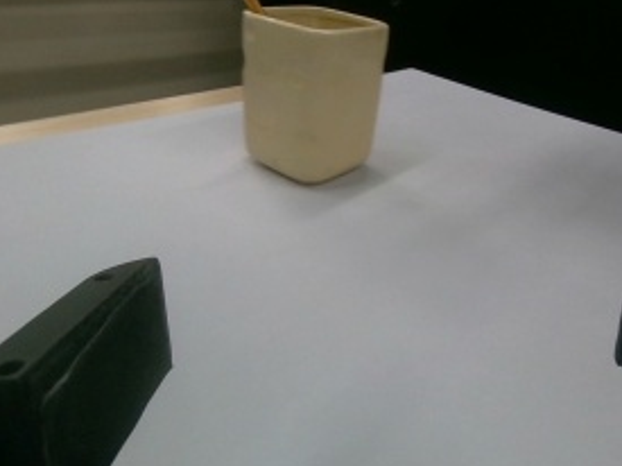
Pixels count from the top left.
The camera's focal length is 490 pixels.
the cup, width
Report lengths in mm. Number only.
96
